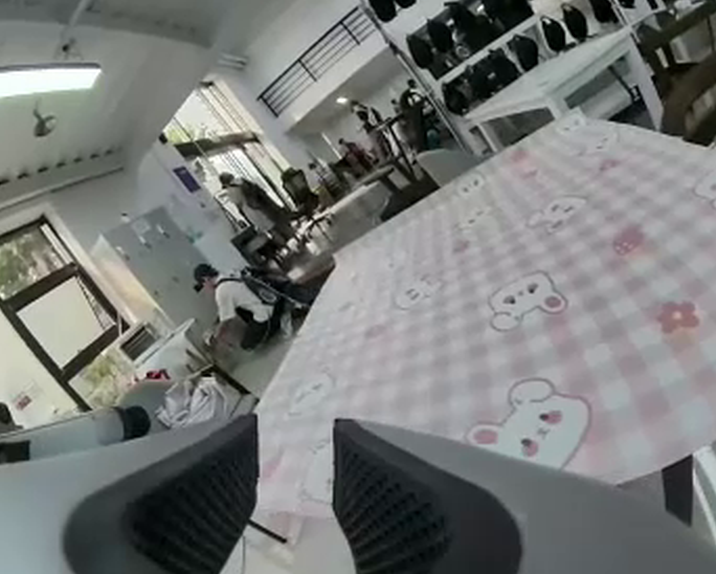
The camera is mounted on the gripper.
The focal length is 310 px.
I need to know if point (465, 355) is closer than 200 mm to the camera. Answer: nope
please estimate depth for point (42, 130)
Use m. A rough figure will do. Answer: 1.31 m
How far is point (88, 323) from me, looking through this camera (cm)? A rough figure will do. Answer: 252 cm
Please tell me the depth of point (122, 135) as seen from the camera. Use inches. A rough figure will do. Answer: 108 in
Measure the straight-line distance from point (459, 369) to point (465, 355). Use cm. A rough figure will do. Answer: 2 cm
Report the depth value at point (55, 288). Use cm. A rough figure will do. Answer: 227 cm
